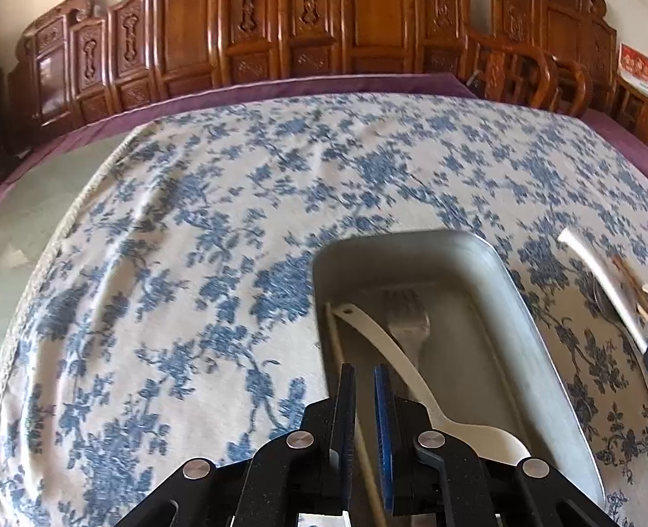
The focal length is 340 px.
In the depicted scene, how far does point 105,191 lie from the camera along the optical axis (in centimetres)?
39.8

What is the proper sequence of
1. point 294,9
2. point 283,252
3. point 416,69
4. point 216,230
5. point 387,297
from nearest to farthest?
point 387,297
point 283,252
point 216,230
point 294,9
point 416,69

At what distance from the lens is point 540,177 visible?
14.63 inches

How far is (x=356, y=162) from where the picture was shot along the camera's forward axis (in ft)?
1.270

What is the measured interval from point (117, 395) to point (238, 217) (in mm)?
199

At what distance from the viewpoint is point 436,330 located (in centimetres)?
22.2

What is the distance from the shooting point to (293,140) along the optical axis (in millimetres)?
438

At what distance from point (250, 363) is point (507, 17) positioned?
1475 mm

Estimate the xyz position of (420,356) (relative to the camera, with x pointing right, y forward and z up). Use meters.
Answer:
(0.063, 0.209, -0.061)

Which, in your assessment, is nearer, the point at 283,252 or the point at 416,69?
the point at 283,252

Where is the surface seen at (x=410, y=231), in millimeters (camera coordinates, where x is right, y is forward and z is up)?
(57, 217, 21)

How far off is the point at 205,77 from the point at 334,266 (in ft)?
3.919

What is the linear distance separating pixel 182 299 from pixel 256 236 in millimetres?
88

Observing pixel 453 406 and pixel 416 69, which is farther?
pixel 416 69

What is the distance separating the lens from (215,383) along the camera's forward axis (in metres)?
0.206

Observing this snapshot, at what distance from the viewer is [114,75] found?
101.4cm

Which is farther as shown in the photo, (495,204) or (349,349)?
(495,204)

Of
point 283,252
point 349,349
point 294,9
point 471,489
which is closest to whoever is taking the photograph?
point 471,489

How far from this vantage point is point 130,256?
29.1 cm

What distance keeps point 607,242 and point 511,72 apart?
73.5 centimetres

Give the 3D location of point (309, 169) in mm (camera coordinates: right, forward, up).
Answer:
(-19, 379, 109)

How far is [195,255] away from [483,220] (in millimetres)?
278

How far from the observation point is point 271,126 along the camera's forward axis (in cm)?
47.8
